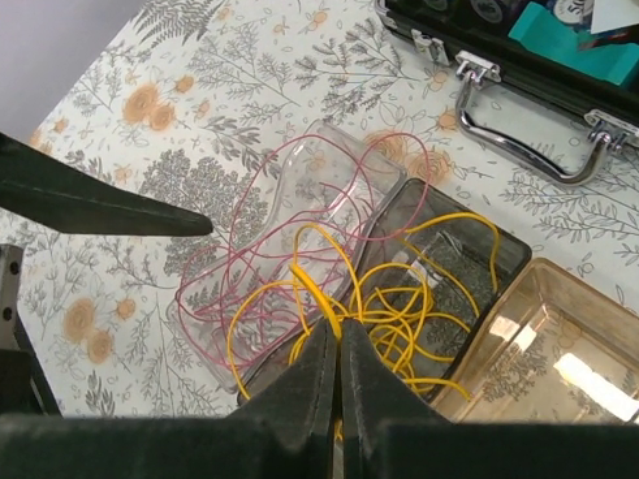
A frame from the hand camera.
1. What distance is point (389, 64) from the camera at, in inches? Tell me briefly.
The camera sees point (389, 64) at a depth of 15.8 inches.
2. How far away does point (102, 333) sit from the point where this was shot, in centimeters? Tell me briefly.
Along the camera's viewing axis, point (102, 333) is 44.2 centimeters out.
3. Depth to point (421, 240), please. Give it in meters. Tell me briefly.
The camera sees point (421, 240) at a depth of 0.333 meters.
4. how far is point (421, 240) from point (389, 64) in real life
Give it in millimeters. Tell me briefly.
The segment joining point (389, 64) and point (421, 240) has a length of 152 millimeters.
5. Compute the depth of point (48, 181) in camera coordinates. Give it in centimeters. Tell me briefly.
Point (48, 181) appears at a camera distance of 18.6 centimeters.
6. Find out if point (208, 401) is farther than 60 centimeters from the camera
No.
